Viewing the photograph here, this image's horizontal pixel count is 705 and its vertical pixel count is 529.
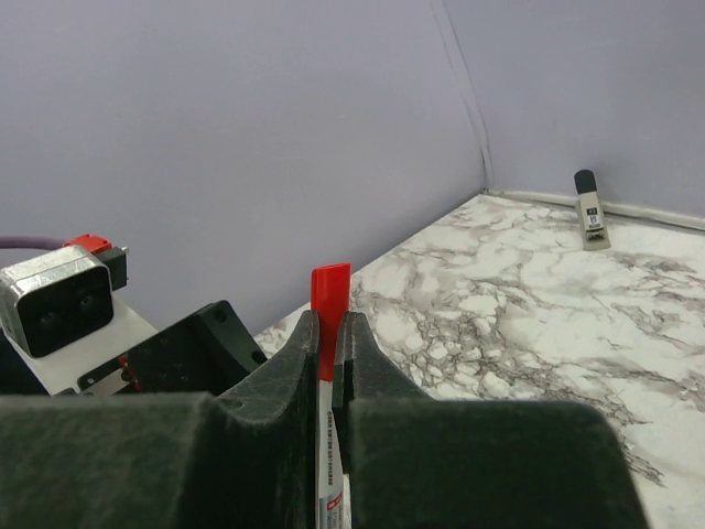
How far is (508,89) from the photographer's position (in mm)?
740

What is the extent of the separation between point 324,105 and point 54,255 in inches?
22.82

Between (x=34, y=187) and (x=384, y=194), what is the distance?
1.772 ft

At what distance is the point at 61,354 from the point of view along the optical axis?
19.4cm

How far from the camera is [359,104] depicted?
74.1cm

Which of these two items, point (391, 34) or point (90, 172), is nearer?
point (90, 172)

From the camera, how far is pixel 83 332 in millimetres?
216

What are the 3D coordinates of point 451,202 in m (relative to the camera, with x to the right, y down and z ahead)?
(0.197, -0.131, 0.885)

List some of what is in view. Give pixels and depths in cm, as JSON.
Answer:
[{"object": "red cap", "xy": [329, 289], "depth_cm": 14.3}]

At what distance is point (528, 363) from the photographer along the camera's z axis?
47.2cm

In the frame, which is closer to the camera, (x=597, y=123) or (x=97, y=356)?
(x=97, y=356)

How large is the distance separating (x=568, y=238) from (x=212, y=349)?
1.865 feet

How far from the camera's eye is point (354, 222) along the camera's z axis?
80.0 cm

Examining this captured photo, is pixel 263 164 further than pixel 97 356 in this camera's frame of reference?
Yes

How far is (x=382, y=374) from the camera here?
90mm

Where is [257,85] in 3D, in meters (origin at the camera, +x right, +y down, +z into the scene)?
(-0.148, -0.276, 0.658)

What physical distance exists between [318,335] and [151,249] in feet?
2.03

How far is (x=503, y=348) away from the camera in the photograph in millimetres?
502
